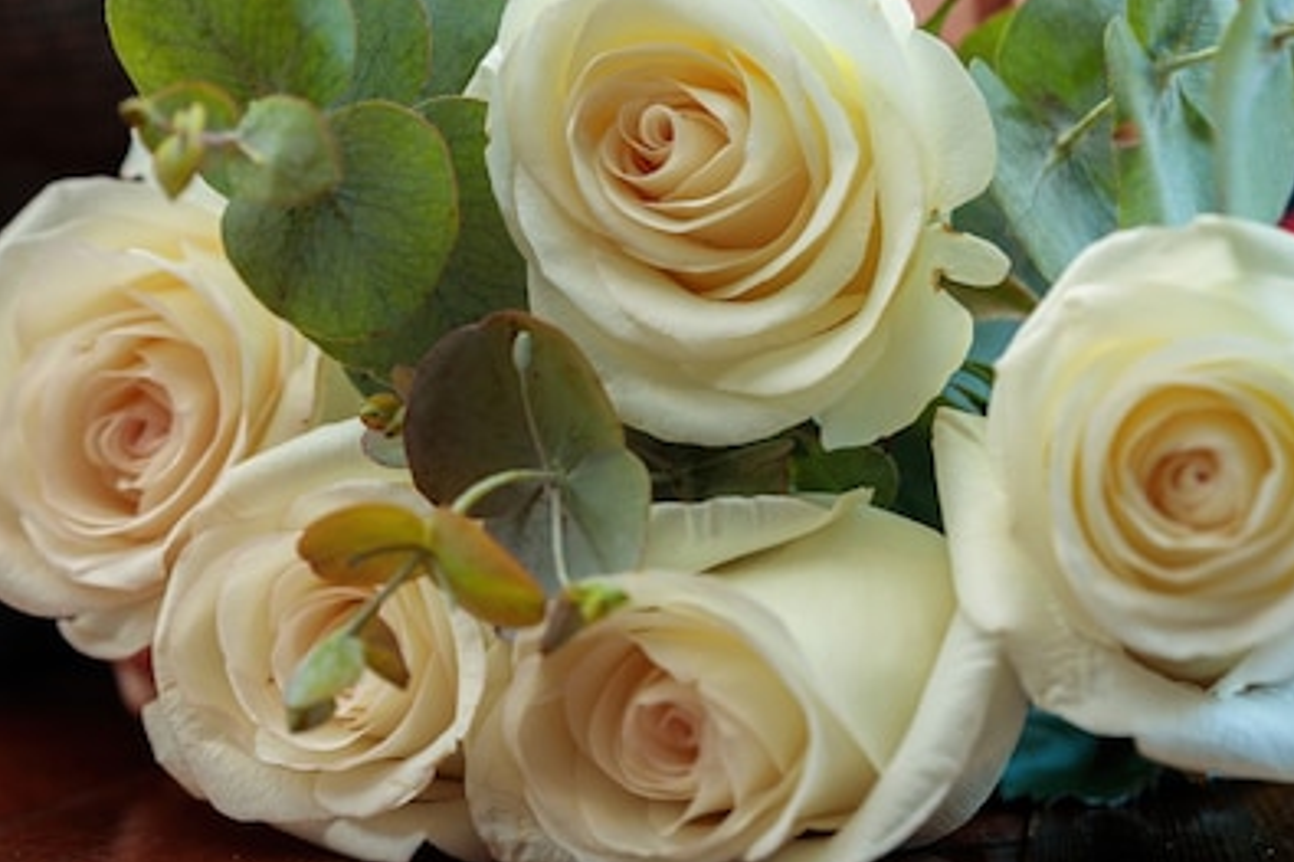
Q: I'd like to know the distance between the round leaf near (230, 11) and the green leaf near (1056, 113). [inches] No need to be exact. Reply in plain English.
A: ~5 inches
Q: How far from the camera would you say the round leaf near (230, 11) is in inches? No need to be exact. Reply in plain English.
A: That's 20 inches.
Q: From the camera, how far is the green leaf near (1056, 113) in inches? No need to be exact. Reply in plain English.
A: Estimated at 21 inches.
